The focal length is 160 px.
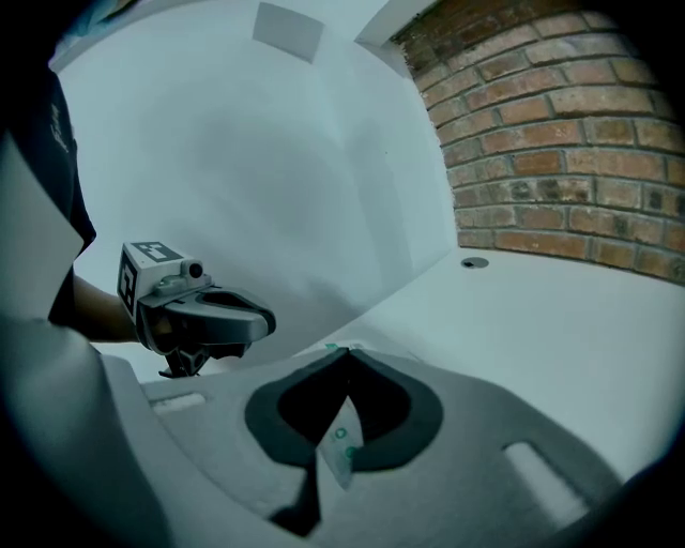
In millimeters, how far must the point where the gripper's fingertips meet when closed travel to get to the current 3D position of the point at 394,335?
167

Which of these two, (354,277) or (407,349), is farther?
(354,277)

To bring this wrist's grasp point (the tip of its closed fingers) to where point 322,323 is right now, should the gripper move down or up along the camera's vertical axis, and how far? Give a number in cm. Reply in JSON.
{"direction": "down", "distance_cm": 11.4}

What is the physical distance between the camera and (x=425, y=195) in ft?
1.205

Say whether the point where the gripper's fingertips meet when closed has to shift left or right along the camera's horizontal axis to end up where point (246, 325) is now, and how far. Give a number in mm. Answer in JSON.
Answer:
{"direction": "left", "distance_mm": 76}

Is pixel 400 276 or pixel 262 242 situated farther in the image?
pixel 400 276

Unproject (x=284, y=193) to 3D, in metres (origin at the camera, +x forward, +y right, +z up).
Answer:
(0.372, -0.156, 0.195)

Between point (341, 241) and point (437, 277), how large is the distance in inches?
10.51

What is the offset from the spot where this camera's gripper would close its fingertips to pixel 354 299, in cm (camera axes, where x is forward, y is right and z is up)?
(40.5, 3.5, -3.9)

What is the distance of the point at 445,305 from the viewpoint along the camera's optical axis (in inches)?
10.16

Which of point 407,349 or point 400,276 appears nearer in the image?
point 407,349

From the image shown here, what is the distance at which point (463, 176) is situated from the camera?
338 mm

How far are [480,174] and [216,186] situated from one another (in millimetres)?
646

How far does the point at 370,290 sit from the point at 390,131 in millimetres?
450

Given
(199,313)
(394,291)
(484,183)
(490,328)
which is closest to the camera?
(199,313)

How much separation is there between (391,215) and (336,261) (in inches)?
7.67

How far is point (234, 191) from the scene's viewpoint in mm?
324

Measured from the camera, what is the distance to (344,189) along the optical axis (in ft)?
1.397

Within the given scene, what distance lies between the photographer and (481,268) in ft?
1.016

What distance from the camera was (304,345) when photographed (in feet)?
1.578

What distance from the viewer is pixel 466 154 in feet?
0.999

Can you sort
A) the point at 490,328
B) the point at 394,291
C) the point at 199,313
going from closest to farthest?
the point at 199,313, the point at 490,328, the point at 394,291

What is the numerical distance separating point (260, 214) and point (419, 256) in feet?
1.360

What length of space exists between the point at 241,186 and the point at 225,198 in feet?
0.158

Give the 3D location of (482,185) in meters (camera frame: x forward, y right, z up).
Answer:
(0.310, 0.344, 0.214)

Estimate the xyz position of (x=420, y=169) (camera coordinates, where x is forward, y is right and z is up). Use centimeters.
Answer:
(34.7, 18.5, 25.2)

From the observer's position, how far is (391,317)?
11.08 inches
